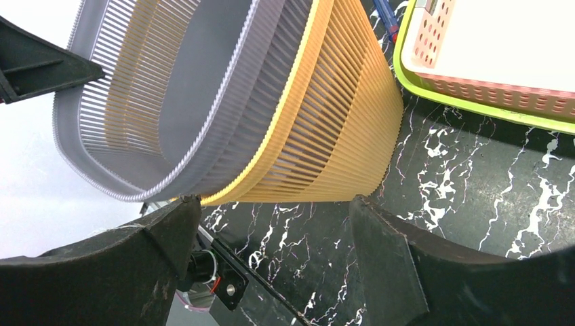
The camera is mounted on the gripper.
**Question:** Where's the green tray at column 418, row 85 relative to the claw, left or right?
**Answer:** right

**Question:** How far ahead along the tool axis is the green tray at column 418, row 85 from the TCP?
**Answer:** about 8.5 in

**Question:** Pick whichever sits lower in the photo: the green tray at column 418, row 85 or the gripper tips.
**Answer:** the gripper tips

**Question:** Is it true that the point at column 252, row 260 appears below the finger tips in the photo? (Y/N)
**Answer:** Y

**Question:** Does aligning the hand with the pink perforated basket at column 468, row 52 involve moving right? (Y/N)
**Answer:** Y

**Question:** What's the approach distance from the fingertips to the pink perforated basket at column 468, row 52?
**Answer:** about 9.8 in

